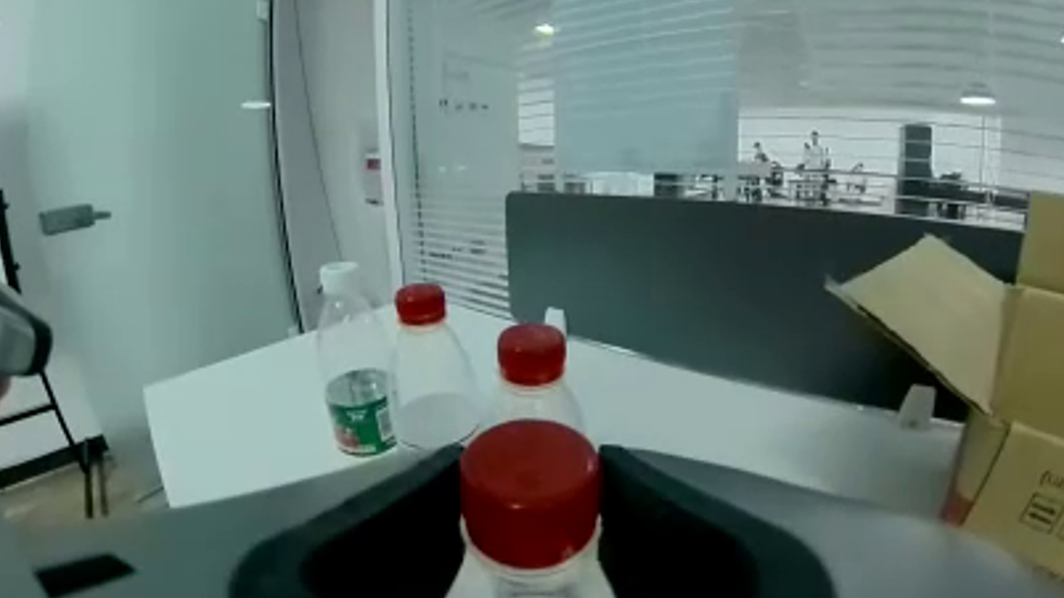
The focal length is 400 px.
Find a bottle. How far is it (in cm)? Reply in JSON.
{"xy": [432, 384], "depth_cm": 24.0}
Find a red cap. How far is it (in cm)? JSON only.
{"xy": [528, 474], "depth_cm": 9.4}
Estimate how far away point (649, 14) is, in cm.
54.8
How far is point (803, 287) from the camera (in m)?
0.43
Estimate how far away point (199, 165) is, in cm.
123.9
